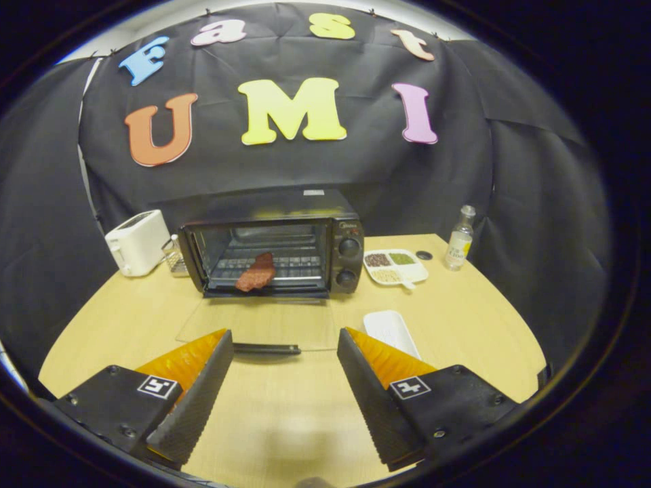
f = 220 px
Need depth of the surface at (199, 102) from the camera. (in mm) Estimated at 507mm.
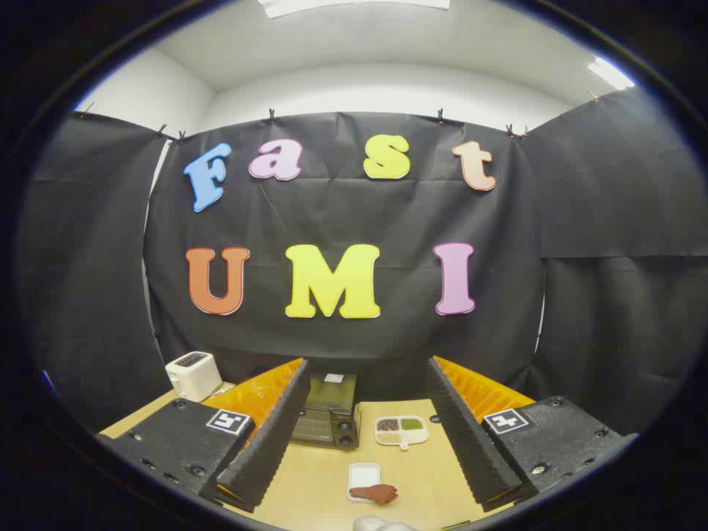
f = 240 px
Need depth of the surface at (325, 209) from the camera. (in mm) Estimated at 883mm.
